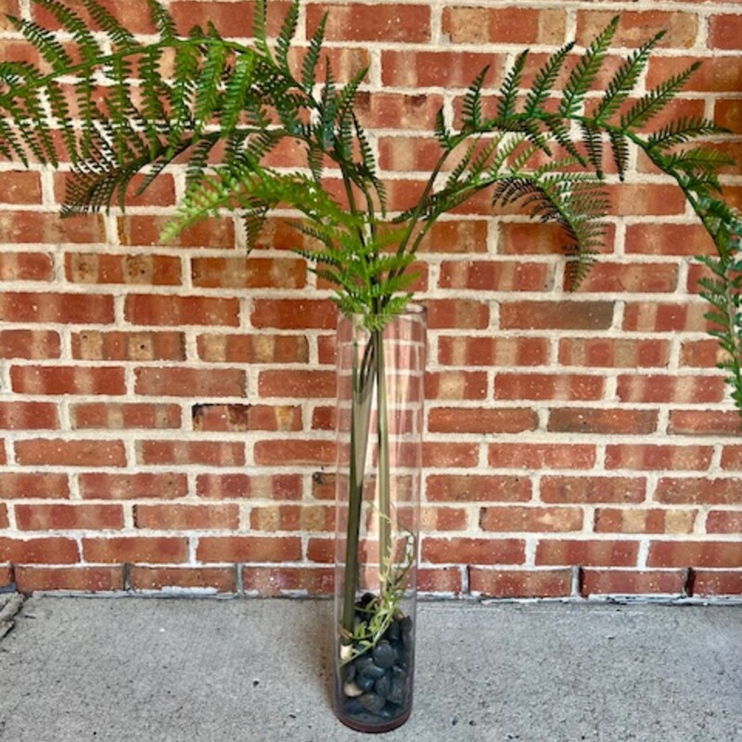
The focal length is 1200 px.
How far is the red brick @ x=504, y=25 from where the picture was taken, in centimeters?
192.8
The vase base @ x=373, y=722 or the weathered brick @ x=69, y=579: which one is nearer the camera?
vase base
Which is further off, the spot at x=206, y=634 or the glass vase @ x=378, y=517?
spot at x=206, y=634
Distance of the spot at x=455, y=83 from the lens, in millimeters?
1946
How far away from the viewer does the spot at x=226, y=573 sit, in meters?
2.181
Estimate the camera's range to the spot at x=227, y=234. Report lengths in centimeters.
201.0
